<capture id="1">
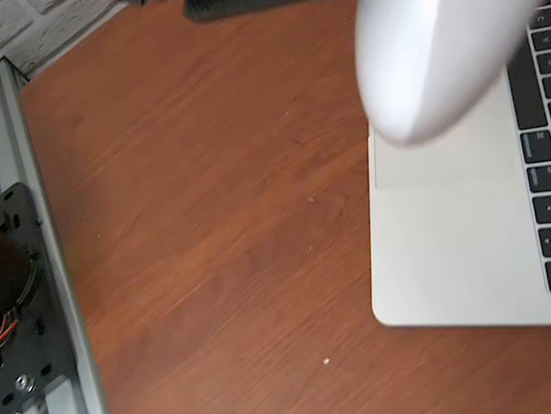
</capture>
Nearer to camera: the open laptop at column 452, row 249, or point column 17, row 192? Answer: open laptop at column 452, row 249
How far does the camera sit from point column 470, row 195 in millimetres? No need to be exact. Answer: 326
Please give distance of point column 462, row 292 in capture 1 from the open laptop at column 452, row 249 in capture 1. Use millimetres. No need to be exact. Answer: 26
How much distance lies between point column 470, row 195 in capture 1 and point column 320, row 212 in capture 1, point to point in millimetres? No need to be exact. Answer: 99
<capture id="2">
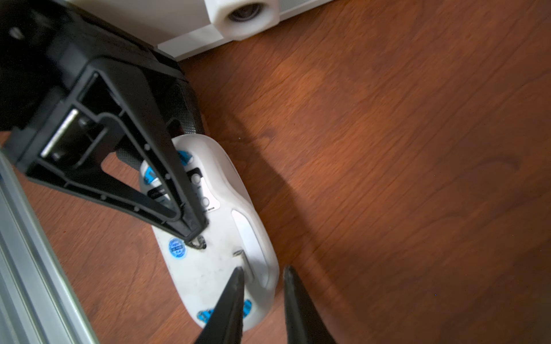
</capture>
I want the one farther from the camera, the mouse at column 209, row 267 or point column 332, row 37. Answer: point column 332, row 37
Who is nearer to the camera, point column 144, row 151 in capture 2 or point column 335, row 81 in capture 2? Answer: point column 144, row 151 in capture 2
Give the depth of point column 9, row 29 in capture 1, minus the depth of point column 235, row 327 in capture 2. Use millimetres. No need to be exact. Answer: 515
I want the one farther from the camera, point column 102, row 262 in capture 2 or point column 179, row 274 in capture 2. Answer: point column 102, row 262 in capture 2
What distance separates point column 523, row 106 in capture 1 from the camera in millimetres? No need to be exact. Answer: 341
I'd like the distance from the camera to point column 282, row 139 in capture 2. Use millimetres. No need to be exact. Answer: 134
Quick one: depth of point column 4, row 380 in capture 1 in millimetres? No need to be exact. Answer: 383
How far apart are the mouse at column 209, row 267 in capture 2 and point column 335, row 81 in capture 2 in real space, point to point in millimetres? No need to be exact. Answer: 132
